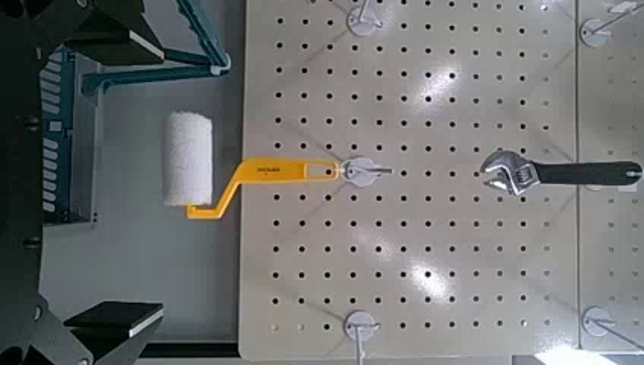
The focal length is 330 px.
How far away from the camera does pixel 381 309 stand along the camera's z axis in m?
0.374

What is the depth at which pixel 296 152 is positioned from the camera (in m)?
0.374

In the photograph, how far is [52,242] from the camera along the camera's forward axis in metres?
0.384

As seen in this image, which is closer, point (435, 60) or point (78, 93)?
point (78, 93)

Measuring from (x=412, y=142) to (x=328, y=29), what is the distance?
0.534ft

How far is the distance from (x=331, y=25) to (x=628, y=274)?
1.523ft

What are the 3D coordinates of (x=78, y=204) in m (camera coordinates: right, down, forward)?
(-0.214, 0.017, 0.284)

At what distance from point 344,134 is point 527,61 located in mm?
240

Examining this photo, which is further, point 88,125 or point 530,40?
point 530,40

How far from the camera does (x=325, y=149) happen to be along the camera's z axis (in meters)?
0.376

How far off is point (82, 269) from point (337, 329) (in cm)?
30.8

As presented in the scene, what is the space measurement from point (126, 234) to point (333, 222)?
24.6 centimetres

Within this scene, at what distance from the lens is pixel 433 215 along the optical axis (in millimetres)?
381

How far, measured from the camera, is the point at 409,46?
15.13 inches

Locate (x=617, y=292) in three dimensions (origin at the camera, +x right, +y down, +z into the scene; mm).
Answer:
(354, 131, 393)

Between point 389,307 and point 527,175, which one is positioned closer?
point 527,175

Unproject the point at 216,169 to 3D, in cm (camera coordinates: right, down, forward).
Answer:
(-12.9, -1.8, 39.6)

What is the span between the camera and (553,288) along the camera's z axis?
38.8 centimetres

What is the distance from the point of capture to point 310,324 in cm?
36.9

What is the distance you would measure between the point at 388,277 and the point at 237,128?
25.0 centimetres

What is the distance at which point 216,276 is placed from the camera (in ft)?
1.293
